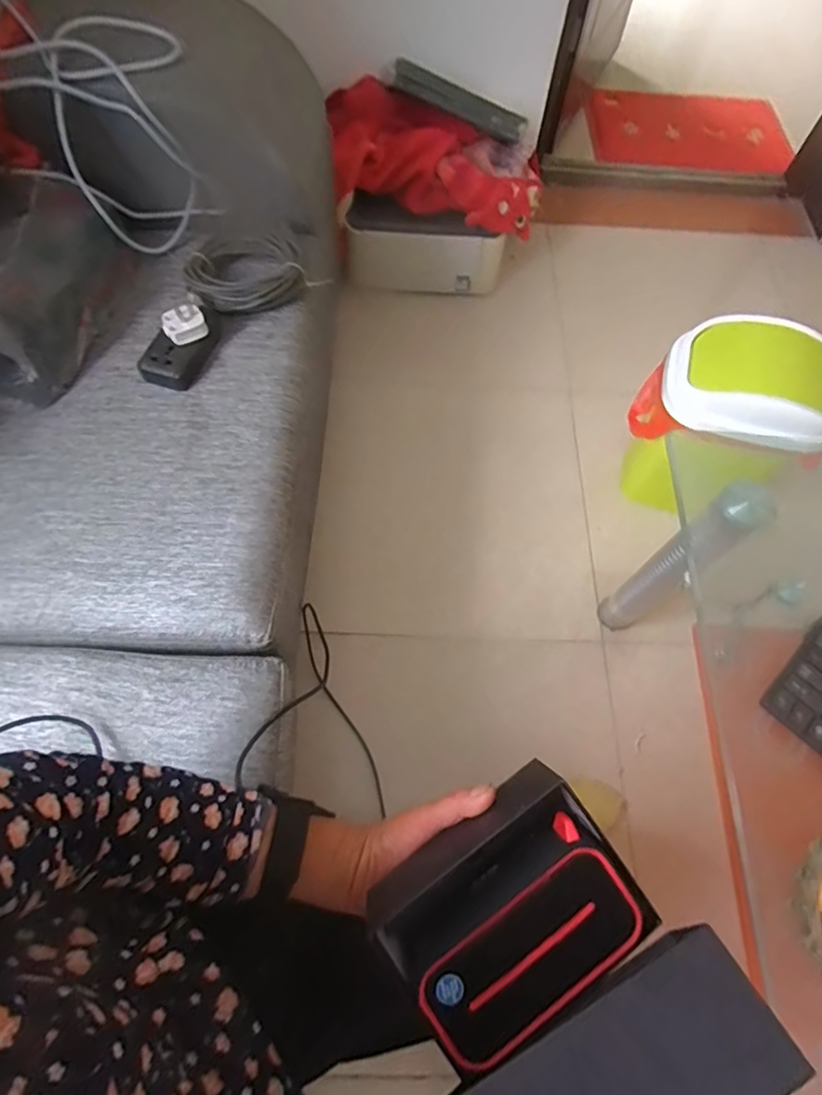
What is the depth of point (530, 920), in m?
0.315
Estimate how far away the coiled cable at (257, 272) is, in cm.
72.2
